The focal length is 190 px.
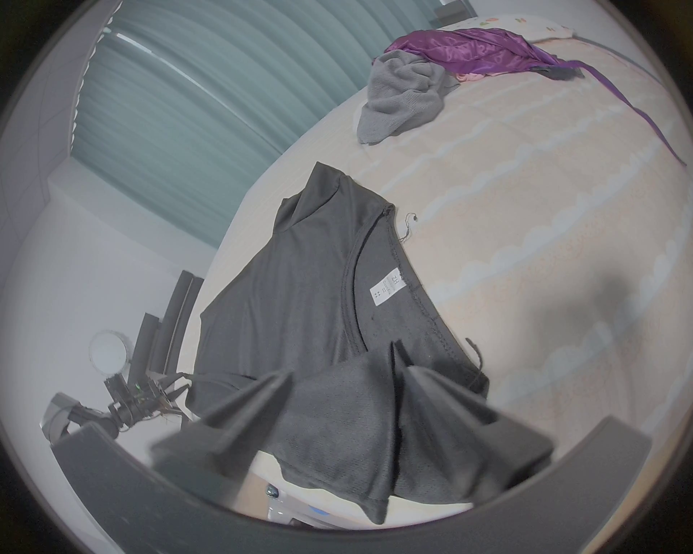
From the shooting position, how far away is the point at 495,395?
0.258ft

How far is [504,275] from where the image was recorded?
0.337 ft

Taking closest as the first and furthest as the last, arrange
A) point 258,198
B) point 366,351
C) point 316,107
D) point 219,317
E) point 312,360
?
1. point 366,351
2. point 312,360
3. point 219,317
4. point 258,198
5. point 316,107

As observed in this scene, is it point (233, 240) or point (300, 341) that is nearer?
point (300, 341)

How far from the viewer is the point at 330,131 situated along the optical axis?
577 millimetres

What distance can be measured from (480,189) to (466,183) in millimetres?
17

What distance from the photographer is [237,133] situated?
115.8 cm

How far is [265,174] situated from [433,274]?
57.31 inches

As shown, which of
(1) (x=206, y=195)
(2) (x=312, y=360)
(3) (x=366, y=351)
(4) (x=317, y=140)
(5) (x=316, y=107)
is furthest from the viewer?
(1) (x=206, y=195)

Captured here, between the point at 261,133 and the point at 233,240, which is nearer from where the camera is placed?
the point at 233,240

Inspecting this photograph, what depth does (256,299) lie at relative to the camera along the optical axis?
29.9cm

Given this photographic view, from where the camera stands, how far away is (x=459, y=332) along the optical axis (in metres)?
0.108

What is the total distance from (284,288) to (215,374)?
23.9cm

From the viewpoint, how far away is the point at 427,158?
0.193 m

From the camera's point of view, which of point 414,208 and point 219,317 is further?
point 219,317

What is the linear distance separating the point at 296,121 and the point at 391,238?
156.5 centimetres

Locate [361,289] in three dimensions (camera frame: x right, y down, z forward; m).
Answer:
(0.014, 0.012, 0.171)

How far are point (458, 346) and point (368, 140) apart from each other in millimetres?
350

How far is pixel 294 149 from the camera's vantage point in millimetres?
910

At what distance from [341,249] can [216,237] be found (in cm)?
260.3

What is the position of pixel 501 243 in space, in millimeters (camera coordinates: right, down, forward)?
(113, -24, 111)

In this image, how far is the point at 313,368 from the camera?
6.49 inches

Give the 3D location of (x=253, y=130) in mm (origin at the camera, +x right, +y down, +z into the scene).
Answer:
(-741, -1168, 1160)
